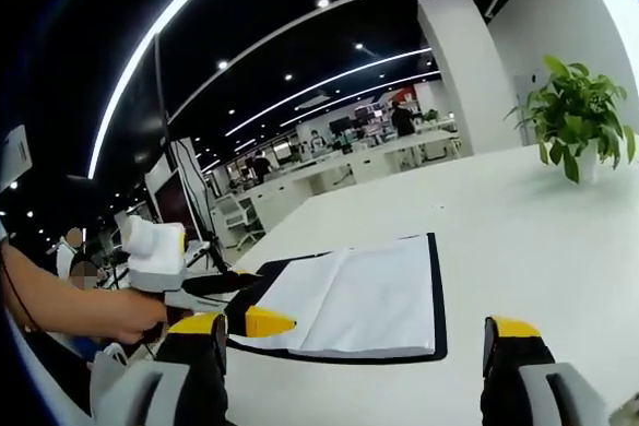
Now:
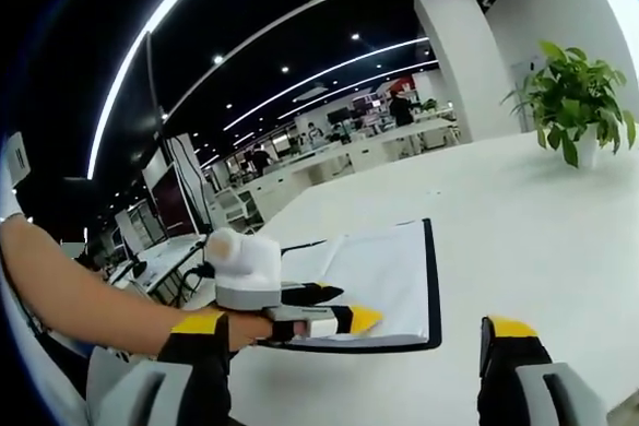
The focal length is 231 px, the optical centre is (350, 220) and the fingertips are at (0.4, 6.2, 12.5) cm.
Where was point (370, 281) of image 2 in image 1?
[376, 294]
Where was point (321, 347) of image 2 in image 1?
[326, 358]
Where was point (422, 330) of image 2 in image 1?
[428, 342]
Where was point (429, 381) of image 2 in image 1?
[435, 390]
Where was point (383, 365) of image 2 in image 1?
[389, 375]
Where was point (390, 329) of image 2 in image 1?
[396, 341]
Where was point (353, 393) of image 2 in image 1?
[357, 401]
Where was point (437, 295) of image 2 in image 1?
[442, 308]
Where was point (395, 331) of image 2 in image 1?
[401, 343]
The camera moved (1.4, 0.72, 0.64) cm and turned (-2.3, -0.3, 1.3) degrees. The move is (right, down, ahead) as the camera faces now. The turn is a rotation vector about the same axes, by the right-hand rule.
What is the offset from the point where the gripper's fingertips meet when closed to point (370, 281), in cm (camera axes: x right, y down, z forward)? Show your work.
Match in image 1: (376, 294)
Lens distortion: small
Corrected for the turn = (376, 294) rotated by (2.3, 0.3, -1.3) degrees = (378, 283)
Parallax in x = 378 - 370 = 8 px, too small to triangulate
Estimated depth ~ 35.6 cm
Right of the camera ~ 3.2 cm
Down from the camera ~ 9.5 cm
Offset = (right, down, depth) - fingertips = (3.2, 9.5, 35.6) - (0.4, 6.2, 12.5) = (2.8, 3.3, 23.1) cm
Between the fingers? no
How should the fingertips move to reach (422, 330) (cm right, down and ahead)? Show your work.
Match in image 1: (428, 342)
Lens distortion: too large to triangulate
Estimated depth ~ 23.4 cm
Right of the camera ~ 8.2 cm
Down from the camera ~ 12.5 cm
Offset = (right, down, depth) - fingertips = (8.2, 12.5, 23.4) - (0.4, 6.2, 12.5) = (7.8, 6.3, 10.9) cm
Between the fingers? no
